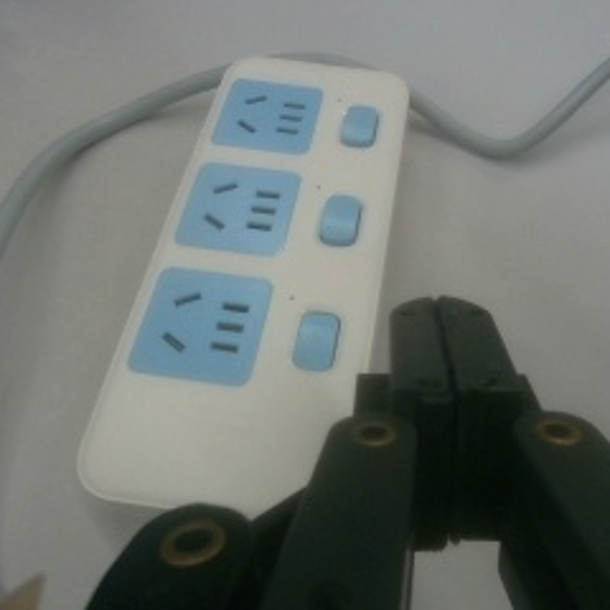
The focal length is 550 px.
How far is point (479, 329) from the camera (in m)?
0.100
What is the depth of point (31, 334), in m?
0.183
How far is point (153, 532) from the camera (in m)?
0.058
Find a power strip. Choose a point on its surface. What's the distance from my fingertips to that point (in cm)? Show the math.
Where the fingertips would meet: at (428, 347), depth ≈ 11.2 cm
Power strip: at (242, 357), depth ≈ 15.3 cm
Forward = object depth − fingertip depth = 15.3 − 11.2 = 4.1 cm
Right of the fingertips ≈ -4.8 cm
Down from the fingertips ≈ 0.6 cm
Straight-line distance = √(forward² + right² + down²) = √(4.1² + (-4.8)² + 0.6²) = 6.3 cm
